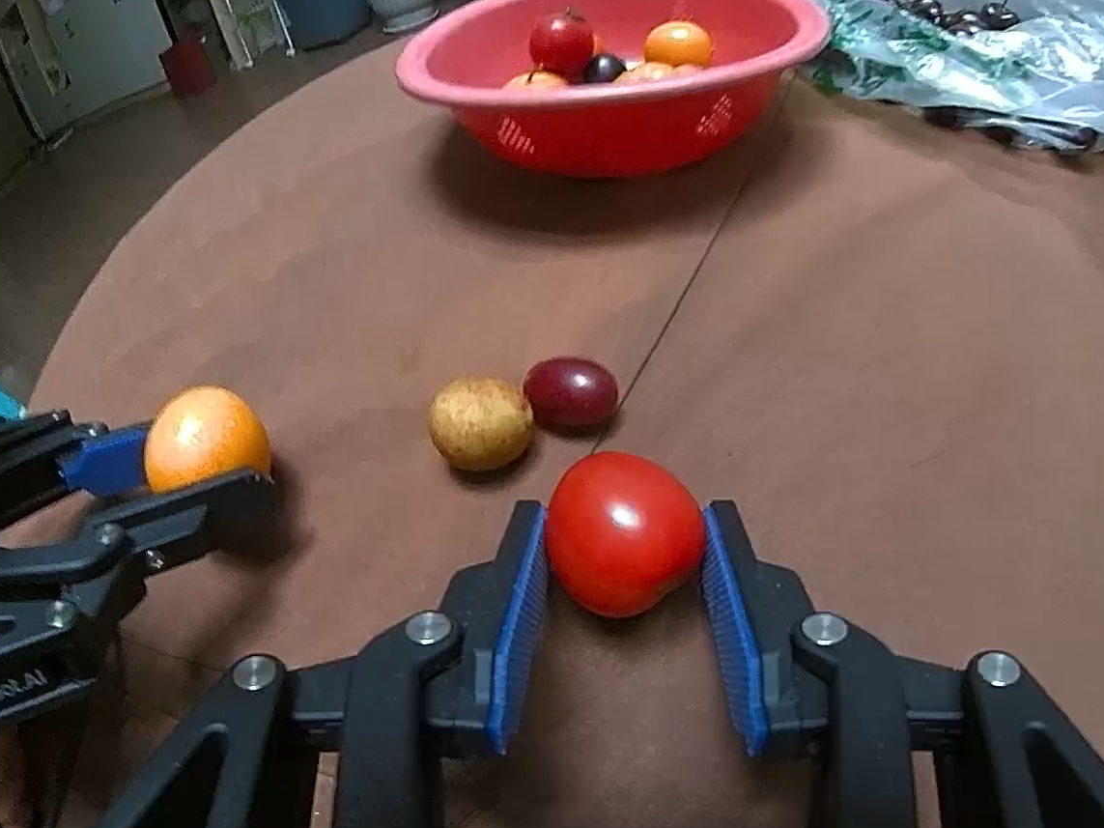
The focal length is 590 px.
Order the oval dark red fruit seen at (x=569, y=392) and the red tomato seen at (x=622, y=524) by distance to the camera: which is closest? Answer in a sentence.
Out of the oval dark red fruit seen at (x=569, y=392) and the red tomato seen at (x=622, y=524), closest to the camera is the red tomato.

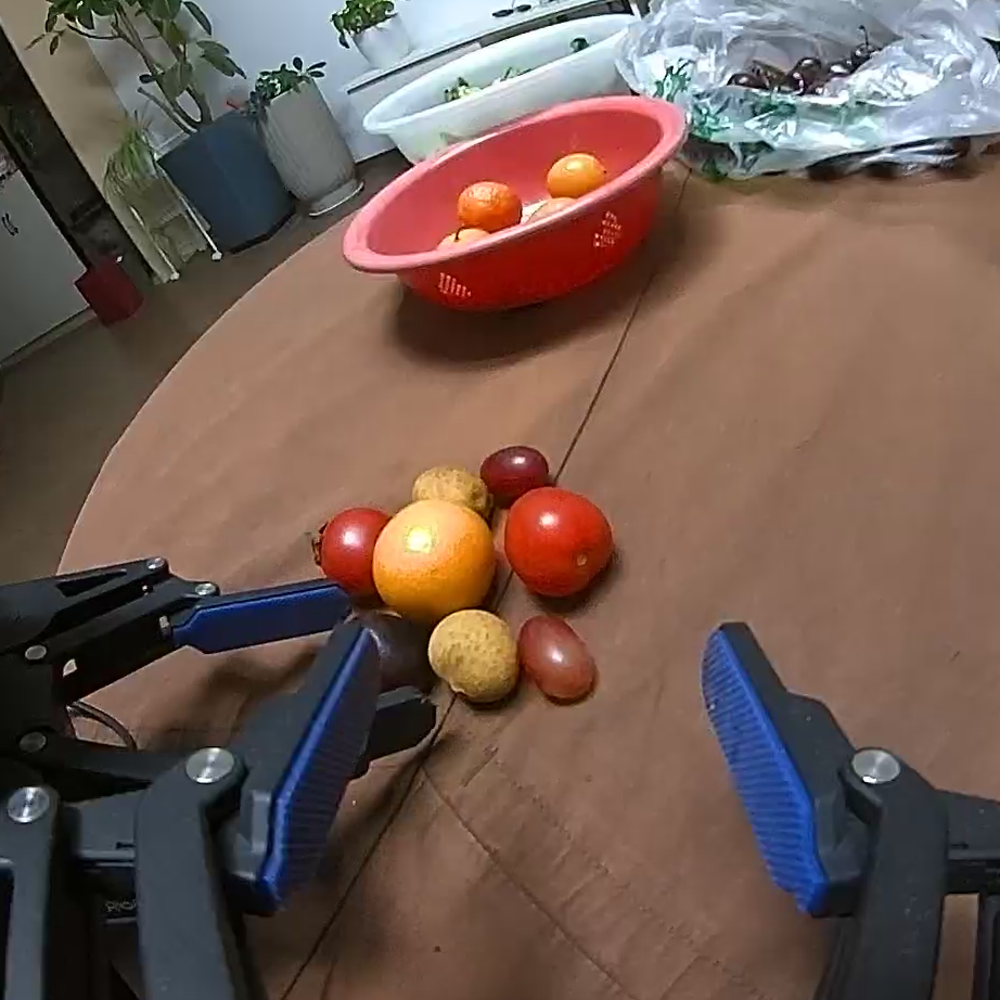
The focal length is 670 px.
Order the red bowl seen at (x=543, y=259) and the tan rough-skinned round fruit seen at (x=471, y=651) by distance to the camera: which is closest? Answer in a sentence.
Out of the red bowl seen at (x=543, y=259) and the tan rough-skinned round fruit seen at (x=471, y=651), closest to the camera is the tan rough-skinned round fruit.

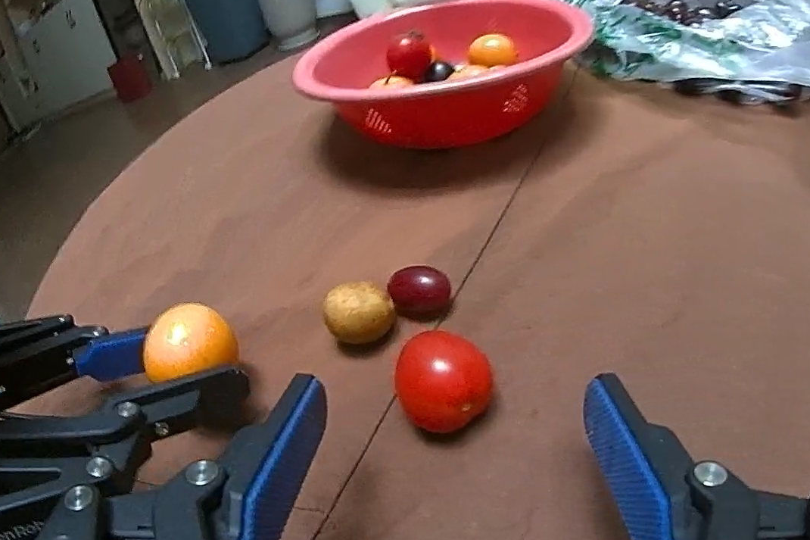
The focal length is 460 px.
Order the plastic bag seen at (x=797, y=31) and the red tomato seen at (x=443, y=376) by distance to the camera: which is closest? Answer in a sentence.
Out of the plastic bag seen at (x=797, y=31) and the red tomato seen at (x=443, y=376), closest to the camera is the red tomato.

